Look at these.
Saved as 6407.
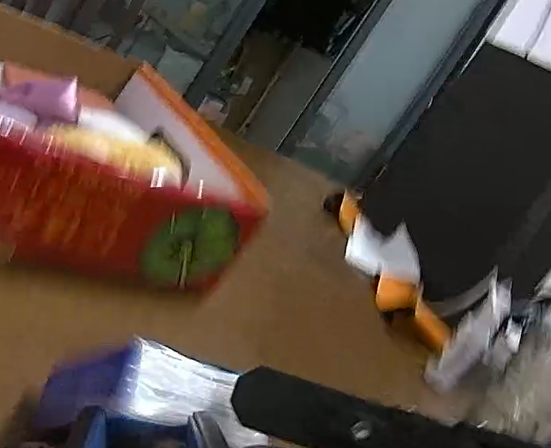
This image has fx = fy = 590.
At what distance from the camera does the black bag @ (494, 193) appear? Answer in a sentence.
Its depth is about 0.663 metres.
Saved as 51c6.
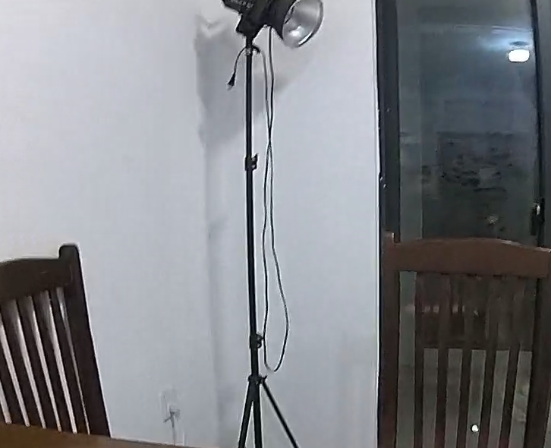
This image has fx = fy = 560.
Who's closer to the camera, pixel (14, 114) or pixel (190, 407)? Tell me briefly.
Pixel (14, 114), it seems.
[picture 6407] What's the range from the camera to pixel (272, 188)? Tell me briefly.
Depth: 0.695 metres.
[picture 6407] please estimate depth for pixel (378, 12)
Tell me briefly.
Close to 2.478 metres.
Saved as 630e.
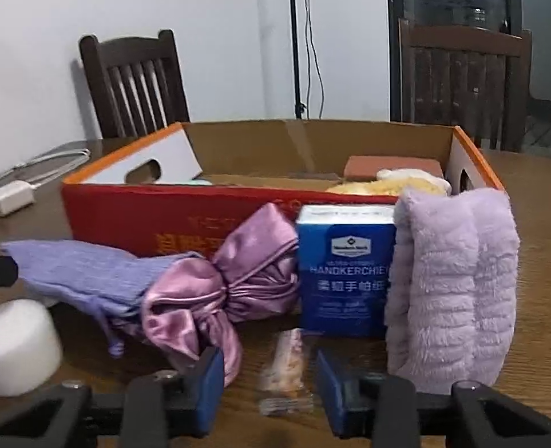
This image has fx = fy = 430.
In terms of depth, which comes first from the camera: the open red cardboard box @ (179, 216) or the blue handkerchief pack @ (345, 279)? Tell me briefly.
Should be the blue handkerchief pack.
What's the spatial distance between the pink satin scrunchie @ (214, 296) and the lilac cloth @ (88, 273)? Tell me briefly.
Around 0.076 metres.
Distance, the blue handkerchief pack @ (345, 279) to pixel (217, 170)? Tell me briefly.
Best guess: 0.337 metres.
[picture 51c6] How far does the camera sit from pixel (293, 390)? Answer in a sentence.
It's roughly 1.922 metres from the lens.
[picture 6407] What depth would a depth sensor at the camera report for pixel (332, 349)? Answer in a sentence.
It's 0.424 metres away.
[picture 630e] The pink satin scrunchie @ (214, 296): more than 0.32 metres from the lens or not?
no
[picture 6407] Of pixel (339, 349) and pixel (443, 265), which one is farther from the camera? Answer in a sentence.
It's pixel (443, 265).
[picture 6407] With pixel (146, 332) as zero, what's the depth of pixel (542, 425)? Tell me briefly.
Something like 0.185 metres.
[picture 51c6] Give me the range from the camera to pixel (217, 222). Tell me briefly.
About 1.986 metres from the camera.
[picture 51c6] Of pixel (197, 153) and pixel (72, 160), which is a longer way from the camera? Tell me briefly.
Pixel (197, 153), I'd say.
